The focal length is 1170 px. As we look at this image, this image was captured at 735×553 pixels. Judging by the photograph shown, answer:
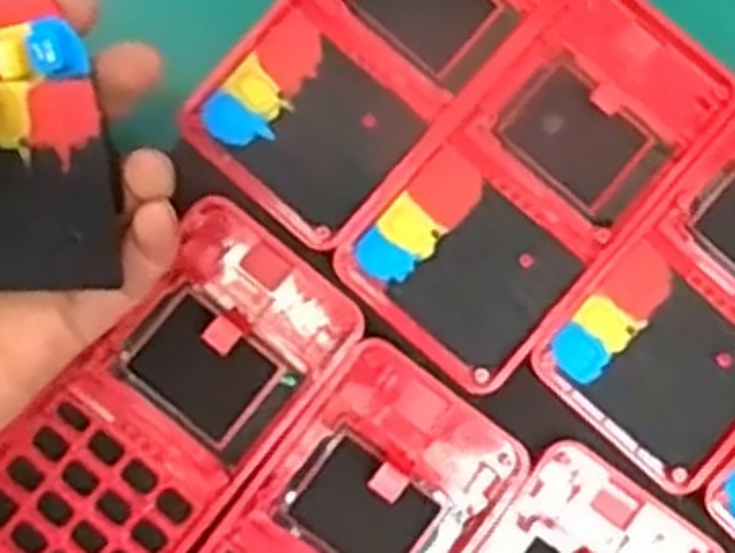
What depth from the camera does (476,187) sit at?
1.134ft

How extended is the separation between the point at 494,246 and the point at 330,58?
75 millimetres

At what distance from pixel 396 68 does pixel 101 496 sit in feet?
0.502

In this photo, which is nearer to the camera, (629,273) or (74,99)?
(74,99)

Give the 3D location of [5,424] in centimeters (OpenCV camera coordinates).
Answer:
(-9.8, 4.0, 32.5)

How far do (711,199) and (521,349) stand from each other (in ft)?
0.251

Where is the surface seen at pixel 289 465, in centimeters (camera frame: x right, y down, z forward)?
(-2.2, 5.5, 34.5)

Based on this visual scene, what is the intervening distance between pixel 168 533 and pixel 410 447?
0.073 meters

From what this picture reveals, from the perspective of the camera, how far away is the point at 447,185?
0.345m

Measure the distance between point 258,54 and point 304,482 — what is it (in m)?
0.127

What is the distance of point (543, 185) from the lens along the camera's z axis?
0.350 metres

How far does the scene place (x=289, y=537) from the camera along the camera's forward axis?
343mm

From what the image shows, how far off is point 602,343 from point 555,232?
0.116 ft

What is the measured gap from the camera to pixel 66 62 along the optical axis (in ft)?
0.989

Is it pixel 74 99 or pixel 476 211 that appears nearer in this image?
pixel 74 99

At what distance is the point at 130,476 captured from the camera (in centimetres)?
34.5

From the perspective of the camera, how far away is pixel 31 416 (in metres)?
0.344

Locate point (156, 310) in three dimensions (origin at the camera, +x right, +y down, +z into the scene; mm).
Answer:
(-62, 10, 350)

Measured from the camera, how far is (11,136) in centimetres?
30.3

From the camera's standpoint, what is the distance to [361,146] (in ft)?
1.126
